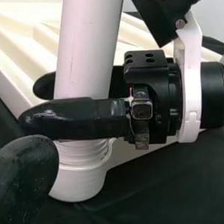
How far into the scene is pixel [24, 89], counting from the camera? 0.281 m.
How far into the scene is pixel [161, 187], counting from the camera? 0.240 m.
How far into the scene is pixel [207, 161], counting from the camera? 0.276 m.
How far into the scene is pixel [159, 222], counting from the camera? 0.210 m.
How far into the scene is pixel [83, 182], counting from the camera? 0.209 m.
